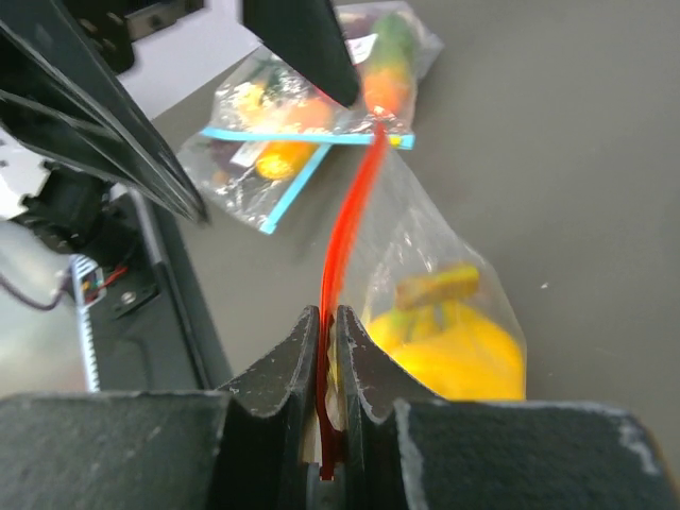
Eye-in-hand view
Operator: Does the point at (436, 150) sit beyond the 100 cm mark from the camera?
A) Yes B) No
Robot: B) No
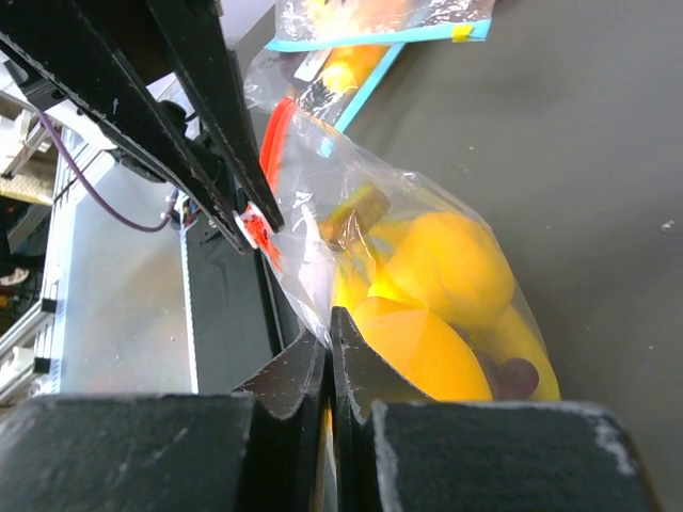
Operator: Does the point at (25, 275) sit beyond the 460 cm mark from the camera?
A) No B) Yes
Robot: A) No
